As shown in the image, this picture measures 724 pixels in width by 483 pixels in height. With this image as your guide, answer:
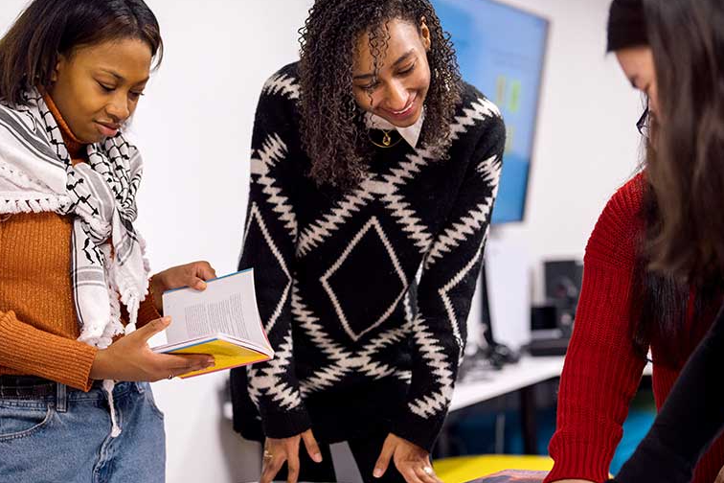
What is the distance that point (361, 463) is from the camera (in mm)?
2110

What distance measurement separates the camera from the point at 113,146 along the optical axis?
1.92 m

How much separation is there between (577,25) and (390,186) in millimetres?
4576

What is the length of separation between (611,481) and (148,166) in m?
2.13

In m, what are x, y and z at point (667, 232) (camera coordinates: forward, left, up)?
(1.26, -0.34, 0.01)

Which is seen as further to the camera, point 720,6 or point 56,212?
point 56,212

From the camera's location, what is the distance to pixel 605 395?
1.71m

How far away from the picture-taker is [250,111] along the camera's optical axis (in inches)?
147

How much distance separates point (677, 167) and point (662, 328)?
0.56 meters

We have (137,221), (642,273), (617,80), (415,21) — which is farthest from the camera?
(617,80)

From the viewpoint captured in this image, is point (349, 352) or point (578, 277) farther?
point (578, 277)

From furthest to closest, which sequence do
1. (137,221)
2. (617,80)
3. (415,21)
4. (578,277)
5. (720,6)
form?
1. (617,80)
2. (578,277)
3. (137,221)
4. (415,21)
5. (720,6)

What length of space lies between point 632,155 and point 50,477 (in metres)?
6.00

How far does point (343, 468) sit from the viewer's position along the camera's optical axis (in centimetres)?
220

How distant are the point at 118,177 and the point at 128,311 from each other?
23 cm

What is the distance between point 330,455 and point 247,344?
570mm

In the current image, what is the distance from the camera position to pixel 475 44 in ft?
16.3

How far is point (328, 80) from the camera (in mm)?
2010

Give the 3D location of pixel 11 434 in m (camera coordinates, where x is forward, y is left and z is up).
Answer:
(1.66, 0.52, -0.29)

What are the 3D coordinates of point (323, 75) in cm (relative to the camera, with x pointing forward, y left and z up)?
(202, 7, 30)

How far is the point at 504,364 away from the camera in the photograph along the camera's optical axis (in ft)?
15.0

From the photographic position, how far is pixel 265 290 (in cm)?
200
